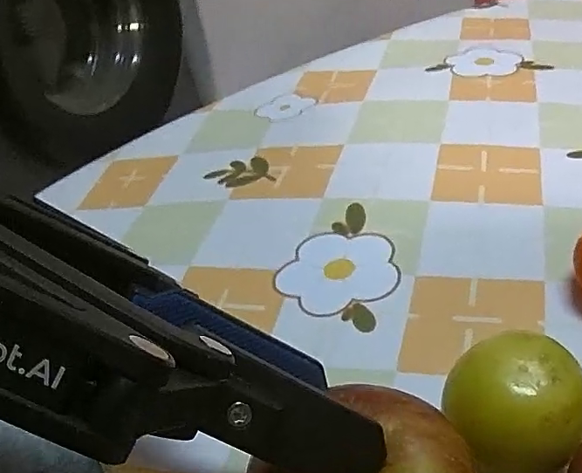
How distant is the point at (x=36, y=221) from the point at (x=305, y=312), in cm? I'd say 14 centimetres.
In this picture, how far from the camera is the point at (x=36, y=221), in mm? The camera is 164 millimetres from the point at (x=36, y=221).
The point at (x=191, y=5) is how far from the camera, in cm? 132 centimetres from the camera.
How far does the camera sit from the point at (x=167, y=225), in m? Maybe 0.36 metres.
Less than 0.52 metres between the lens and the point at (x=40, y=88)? no
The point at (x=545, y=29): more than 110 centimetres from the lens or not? no
